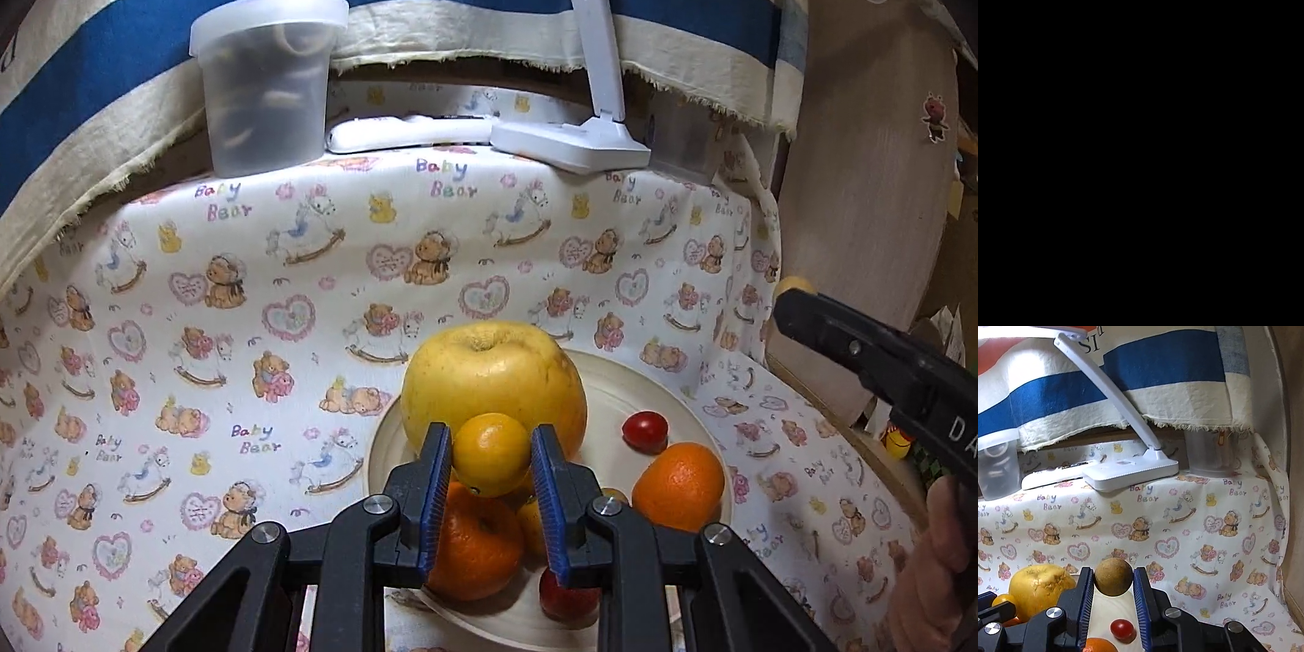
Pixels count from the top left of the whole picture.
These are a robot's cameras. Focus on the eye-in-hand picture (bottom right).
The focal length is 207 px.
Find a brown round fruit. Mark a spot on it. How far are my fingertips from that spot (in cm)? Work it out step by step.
Where the fingertips would meet: pixel (1115, 576), depth ≈ 12.9 cm
Brown round fruit: pixel (1113, 577), depth ≈ 11.2 cm
Forward = object depth - fingertip depth = 11.2 - 12.9 = -1.7 cm
Right of the fingertips ≈ -0.1 cm
Down from the fingertips ≈ -0.4 cm
Total distance = √(forward² + right² + down²) = √((-1.7)² + (-0.1)² + (-0.4)²) = 1.7 cm
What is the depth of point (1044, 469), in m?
0.373
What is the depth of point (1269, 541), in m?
0.263
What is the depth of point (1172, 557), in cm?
29.3
